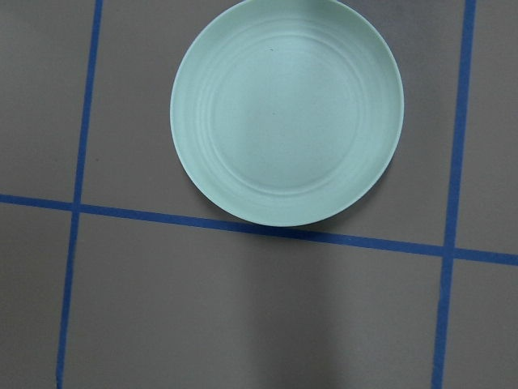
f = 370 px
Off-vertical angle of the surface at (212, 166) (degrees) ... 63
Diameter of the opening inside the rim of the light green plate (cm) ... 21.6
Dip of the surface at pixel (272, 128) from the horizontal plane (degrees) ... 2
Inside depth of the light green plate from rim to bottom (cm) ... 2.4
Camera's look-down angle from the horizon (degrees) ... 79
